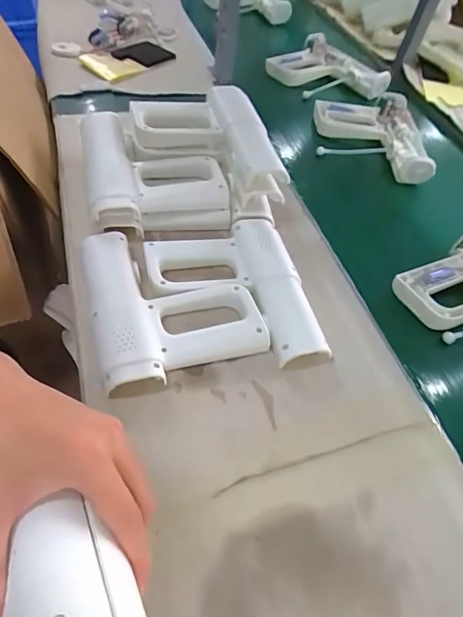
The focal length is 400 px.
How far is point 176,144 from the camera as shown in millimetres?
556

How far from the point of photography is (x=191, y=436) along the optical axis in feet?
1.257

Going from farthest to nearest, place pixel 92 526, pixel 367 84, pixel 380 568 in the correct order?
pixel 367 84, pixel 380 568, pixel 92 526

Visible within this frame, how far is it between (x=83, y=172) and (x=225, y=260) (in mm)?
239

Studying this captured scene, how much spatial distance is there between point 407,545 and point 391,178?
0.562 m

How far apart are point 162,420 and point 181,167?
34.7 centimetres

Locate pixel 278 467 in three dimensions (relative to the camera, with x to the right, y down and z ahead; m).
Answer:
(0.045, 0.152, 0.377)

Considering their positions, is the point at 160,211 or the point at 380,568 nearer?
the point at 380,568

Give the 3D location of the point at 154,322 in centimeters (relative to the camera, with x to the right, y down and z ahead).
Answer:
(-8.5, 1.6, 43.6)

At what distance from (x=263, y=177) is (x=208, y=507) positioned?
0.379 m

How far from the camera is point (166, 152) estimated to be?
0.556m

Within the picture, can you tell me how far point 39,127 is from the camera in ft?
2.176

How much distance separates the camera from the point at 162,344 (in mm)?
419

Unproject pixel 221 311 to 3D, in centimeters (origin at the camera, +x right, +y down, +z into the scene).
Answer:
(-1.2, 0.3, 47.1)

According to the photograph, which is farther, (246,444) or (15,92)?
(15,92)

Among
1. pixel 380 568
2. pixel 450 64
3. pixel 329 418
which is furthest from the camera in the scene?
pixel 450 64

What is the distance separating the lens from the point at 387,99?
75.2 cm

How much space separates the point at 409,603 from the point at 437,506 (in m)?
0.084

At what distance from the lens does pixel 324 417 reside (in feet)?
1.337

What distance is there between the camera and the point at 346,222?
69.7cm

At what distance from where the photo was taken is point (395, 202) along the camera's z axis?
2.195 feet

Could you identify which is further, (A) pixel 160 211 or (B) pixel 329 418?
(A) pixel 160 211

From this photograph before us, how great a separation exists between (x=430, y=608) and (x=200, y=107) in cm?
63.3
